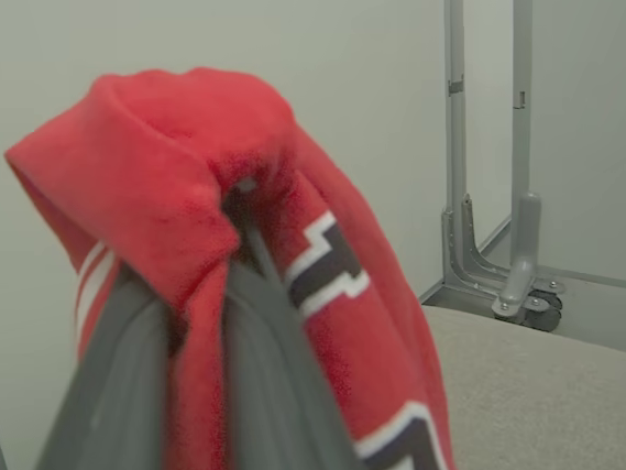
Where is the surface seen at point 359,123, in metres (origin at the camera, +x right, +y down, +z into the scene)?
(0.074, -0.178, 0.876)

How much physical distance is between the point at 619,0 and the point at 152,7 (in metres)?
0.65

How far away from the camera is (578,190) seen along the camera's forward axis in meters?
0.94

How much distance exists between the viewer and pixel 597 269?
3.201ft

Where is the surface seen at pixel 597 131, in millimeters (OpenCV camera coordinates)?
(424, -159, 880)

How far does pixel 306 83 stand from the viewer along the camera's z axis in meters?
0.76

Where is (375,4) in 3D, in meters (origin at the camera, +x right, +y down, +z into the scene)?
(0.103, -0.367, 0.853)

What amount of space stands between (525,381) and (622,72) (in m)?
0.52

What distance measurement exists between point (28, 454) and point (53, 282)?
7.18 inches

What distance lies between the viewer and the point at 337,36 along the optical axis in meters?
0.80

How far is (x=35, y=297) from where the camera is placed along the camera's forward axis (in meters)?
0.51

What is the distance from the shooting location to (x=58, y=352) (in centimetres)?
54.7

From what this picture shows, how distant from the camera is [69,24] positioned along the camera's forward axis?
0.48m

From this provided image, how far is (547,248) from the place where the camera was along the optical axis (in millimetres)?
1001

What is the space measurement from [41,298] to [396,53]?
69.1 centimetres

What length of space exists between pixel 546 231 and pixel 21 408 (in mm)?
844

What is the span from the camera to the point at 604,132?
876 millimetres

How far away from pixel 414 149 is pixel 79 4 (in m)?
0.68
